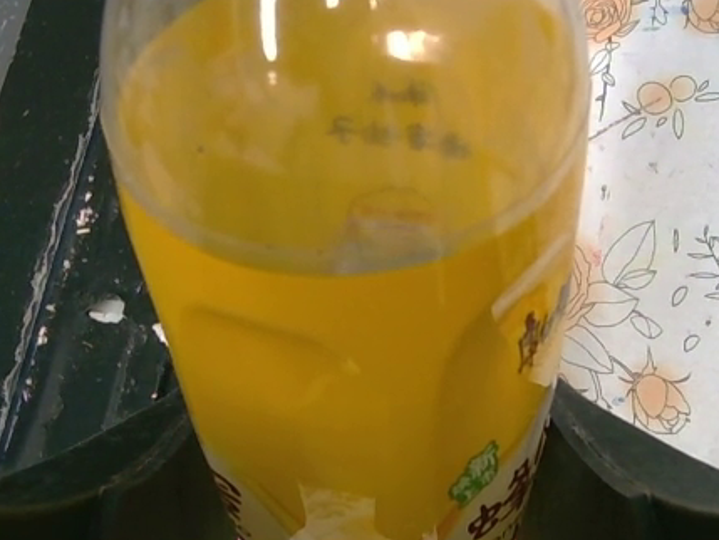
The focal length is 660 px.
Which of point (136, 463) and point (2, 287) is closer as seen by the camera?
point (136, 463)

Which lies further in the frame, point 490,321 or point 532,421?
point 532,421

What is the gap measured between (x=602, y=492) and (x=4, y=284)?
0.274 metres

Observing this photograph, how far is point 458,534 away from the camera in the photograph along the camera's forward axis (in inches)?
3.42

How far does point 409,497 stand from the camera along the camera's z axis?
0.076 m

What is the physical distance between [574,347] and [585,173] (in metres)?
0.061

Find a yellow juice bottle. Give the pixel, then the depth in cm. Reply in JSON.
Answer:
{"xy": [356, 304], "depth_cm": 5.9}

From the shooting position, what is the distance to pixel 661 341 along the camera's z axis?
207 mm

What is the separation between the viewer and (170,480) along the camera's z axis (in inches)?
3.43

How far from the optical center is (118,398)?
0.853ft

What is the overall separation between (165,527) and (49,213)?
0.770ft

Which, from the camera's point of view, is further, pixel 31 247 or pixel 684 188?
pixel 31 247

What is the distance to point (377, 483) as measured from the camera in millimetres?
74

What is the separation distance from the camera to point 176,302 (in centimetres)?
6.8

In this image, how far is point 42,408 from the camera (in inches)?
10.48

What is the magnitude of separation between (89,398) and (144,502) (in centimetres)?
20.3

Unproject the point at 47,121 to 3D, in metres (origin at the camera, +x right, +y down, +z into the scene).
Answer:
(-0.139, -0.066, 0.299)

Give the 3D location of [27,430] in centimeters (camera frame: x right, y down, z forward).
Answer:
(-13.2, 6.4, 26.5)
